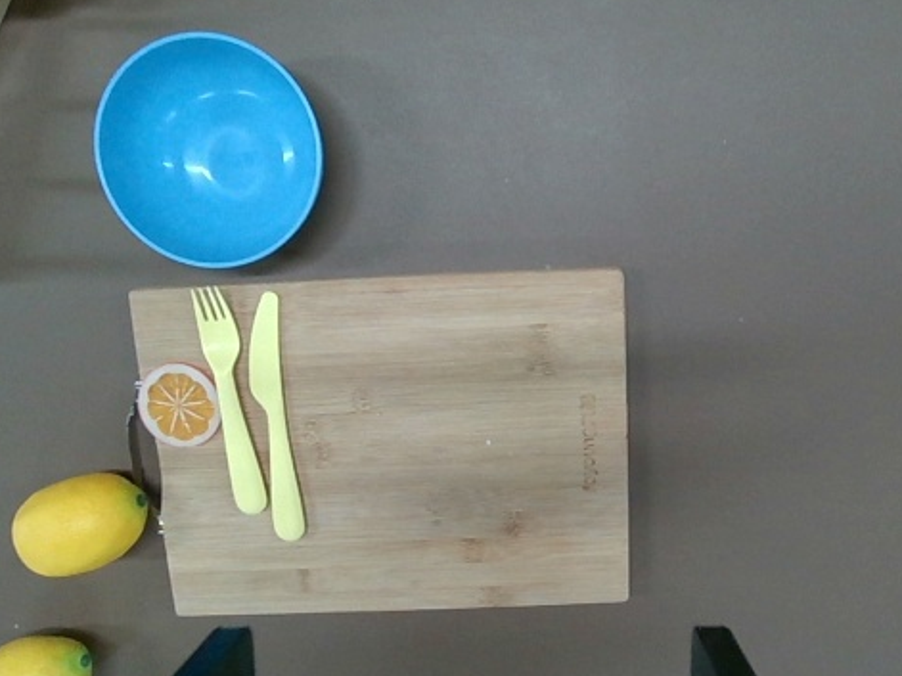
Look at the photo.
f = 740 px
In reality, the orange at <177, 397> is 5.4cm wide.
